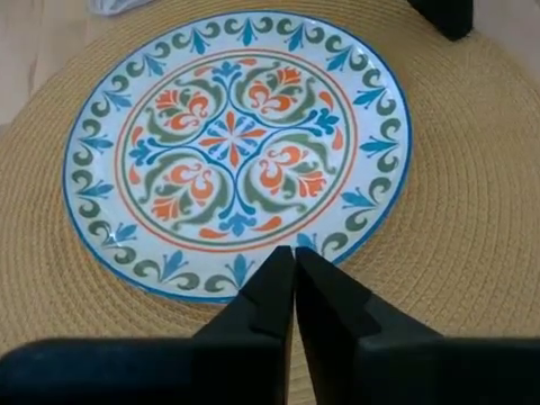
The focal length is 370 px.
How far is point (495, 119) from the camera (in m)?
0.217
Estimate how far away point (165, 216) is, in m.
0.211
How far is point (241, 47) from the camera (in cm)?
26.0
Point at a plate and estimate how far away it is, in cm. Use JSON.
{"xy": [235, 146], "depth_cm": 22.9}
